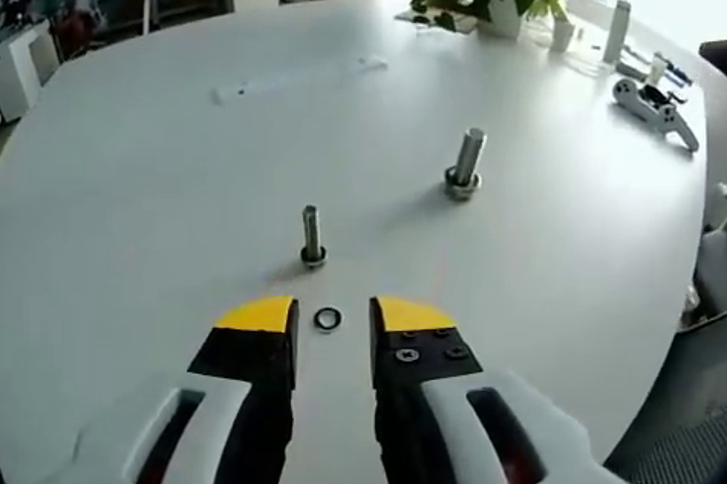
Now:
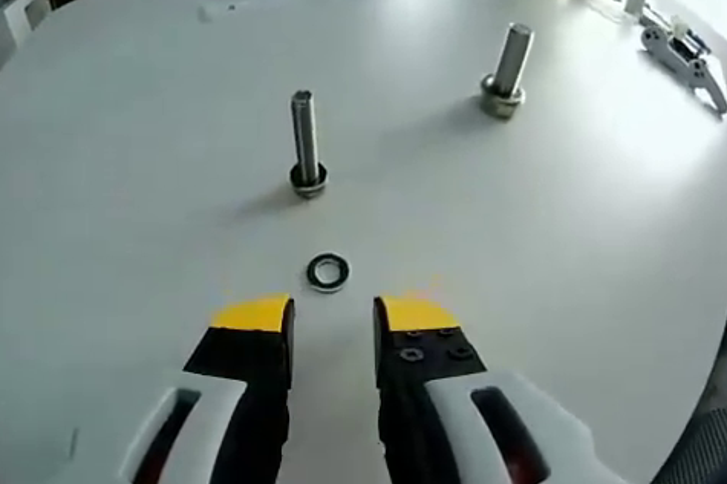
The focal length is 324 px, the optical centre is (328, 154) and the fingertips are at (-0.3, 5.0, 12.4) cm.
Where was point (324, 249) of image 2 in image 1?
[325, 304]
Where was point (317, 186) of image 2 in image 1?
[320, 261]
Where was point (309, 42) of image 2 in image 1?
[309, 133]
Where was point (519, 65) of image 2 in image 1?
[475, 159]
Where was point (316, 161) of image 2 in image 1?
[319, 245]
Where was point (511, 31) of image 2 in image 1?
[466, 136]
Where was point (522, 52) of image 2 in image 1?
[476, 150]
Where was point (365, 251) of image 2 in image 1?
[358, 300]
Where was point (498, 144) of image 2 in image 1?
[459, 221]
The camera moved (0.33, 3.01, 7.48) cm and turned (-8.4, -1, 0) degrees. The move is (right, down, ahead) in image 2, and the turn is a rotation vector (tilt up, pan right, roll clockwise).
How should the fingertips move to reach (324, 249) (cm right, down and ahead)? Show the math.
Same point in image 1: (325, 304)
Lens distortion: small
With the camera's turn undone = (325, 304) rotated by (8.4, 1, 0) degrees = (331, 250)
Disparity in x = 331 − 324 = 7 px, too small to triangulate
Depth ≈ 15.3 cm
Right of the camera = (x − centre x) × depth ÷ focal length = (324 − 328) × 15.3 ÷ 324 = -0.2 cm
Down from the camera = (y − centre y) × depth ÷ focal length = (249 − 154) × 15.3 ÷ 324 = 4.5 cm
From the fingertips = (right, down, depth) − fingertips = (-0.2, 4.5, 15.3) − (-0.3, 5.0, 12.4) = (0.1, -0.5, 2.9) cm
Between the fingers? no
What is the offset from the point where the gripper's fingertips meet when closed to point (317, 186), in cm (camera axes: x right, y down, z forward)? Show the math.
Same point in image 1: (320, 261)
Lens distortion: too large to triangulate
Depth ≈ 17.1 cm
Right of the camera = (x − centre x) × depth ÷ focal length = (317 − 328) × 17.1 ÷ 324 = -0.6 cm
Down from the camera = (y − centre y) × depth ÷ focal length = (186 − 154) × 17.1 ÷ 324 = 1.7 cm
From the fingertips = (right, down, depth) − fingertips = (-0.6, 1.7, 17.1) − (-0.3, 5.0, 12.4) = (-0.3, -3.3, 4.7) cm
Between the fingers? no
